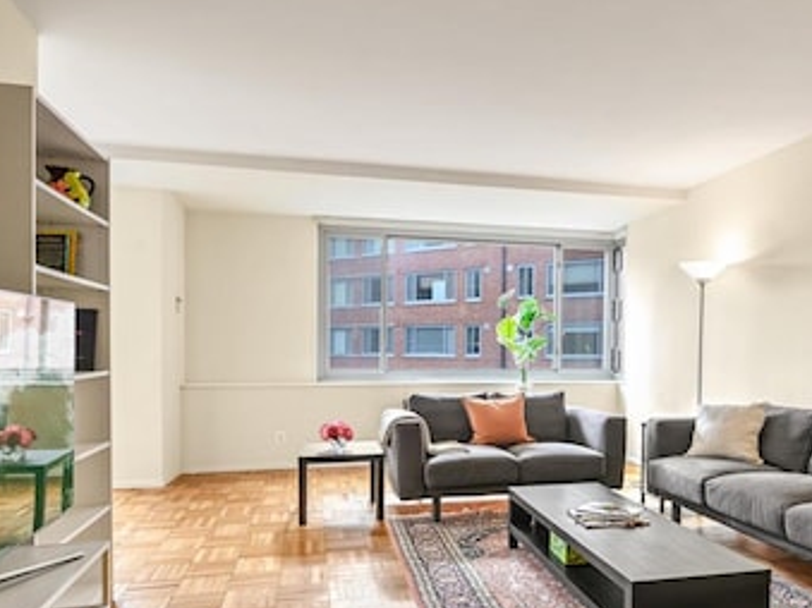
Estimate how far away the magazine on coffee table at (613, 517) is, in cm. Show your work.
Edge pixels: (568, 515), (644, 515)
Actual span ≈ 32.1 cm
Span in the image = 644 − 568 = 76 px
Focal length ≈ 670 px
Depth = focal length × actual span / span in the image = 670 × 32.1 / 76 = 283.0 cm
